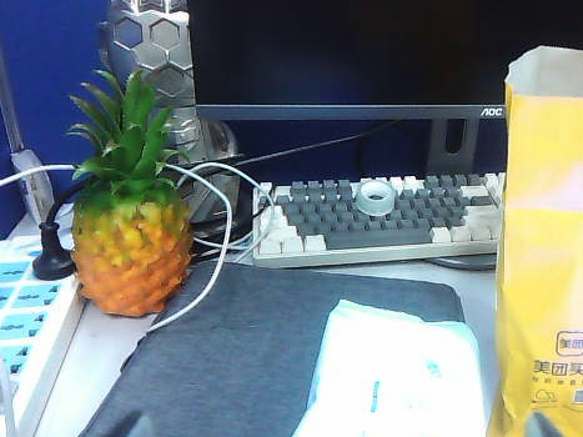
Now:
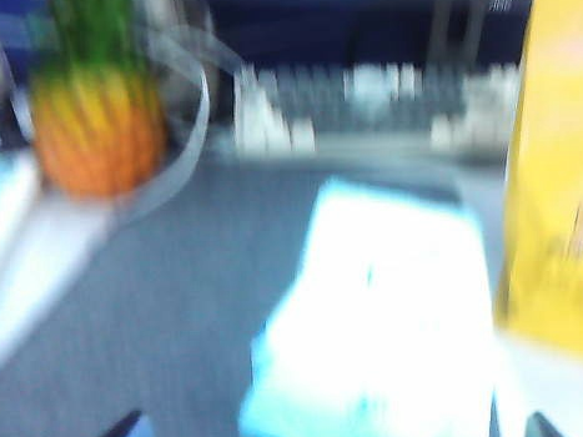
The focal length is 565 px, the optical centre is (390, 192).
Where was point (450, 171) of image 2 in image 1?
[448, 281]
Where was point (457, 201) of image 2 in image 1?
[454, 314]
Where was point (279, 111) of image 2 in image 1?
[293, 224]
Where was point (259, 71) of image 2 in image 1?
[275, 189]
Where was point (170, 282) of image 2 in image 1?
[196, 402]
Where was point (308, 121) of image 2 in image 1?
[320, 234]
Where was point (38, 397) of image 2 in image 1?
out of view
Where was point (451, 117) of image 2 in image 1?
[449, 223]
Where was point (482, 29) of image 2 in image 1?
[477, 140]
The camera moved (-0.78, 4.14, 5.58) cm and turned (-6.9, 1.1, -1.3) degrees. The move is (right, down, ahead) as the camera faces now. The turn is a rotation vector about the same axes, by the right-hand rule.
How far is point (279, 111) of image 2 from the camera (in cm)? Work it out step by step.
Match in image 1: (293, 224)
Lens distortion: small
With the camera's turn undone = (293, 224) rotated by (6.9, -1.1, 1.3) degrees = (282, 154)
Disparity in y = 154 - 111 = 43 px
Pixels from centre = 154 - 192 = -38 px
Depth = (focal length * move down - pixels from centre * move ahead) / disparity = (565 * 4.14 - (-38) * 5.58) / 43 = (2339.1 - (-212.04)) / 43 = 2551.14 / 43 = 59.3 cm
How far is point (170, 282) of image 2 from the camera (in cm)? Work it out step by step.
Match in image 1: (196, 402)
Lens distortion: small
With the camera's turn undone = (196, 402) rotated by (6.9, -1.1, 1.3) degrees = (187, 324)
Disparity in y = 324 - 282 = 42 px
Pixels from centre = 324 - 192 = 132 px
Depth = (focal length * move down - pixels from centre * move ahead) / disparity = (565 * 4.14 - 132 * 5.58) / 42 = (2339.1 - 736.56) / 42 = 1602.54 / 42 = 38.2 cm
